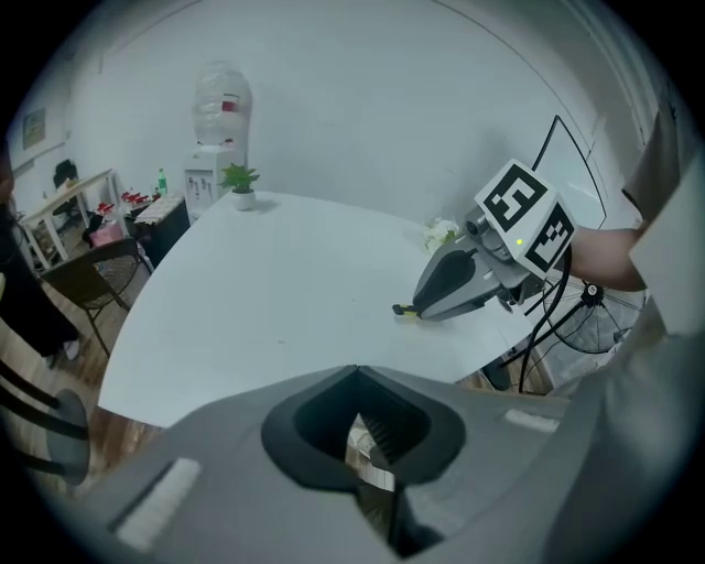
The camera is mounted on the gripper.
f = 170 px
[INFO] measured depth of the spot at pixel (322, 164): 0.881 metres.
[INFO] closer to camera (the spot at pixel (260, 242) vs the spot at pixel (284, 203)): The spot at pixel (260, 242).
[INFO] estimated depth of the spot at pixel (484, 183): 0.858 metres.
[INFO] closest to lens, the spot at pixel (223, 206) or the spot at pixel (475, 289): The spot at pixel (475, 289).
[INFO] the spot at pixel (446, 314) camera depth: 0.176 metres.
